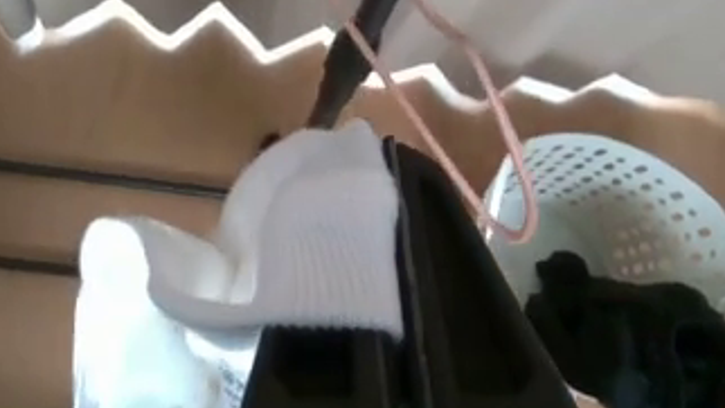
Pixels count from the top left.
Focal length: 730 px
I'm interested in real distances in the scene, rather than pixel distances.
Pixel x=595, y=199 lies at a distance from pixel x=19, y=183 of about 3.2 ft.
The z-distance from the camera to pixel x=316, y=25 is 4.4 ft.
The actual distance between pixel x=559, y=156 and pixel x=316, y=25 is close to 1.6 ft.
Pixel x=30, y=43 lies at roughly 4.2 ft from the camera.
Pixel x=595, y=199 lies at roughly 4.2 ft from the camera.
Pixel x=30, y=43 and pixel x=685, y=104 are 4.2 ft apart.
The depth of pixel x=685, y=104 is 5.0 ft.
Relative to the camera, pixel x=19, y=183 sits at a depth of 4.0 ft.
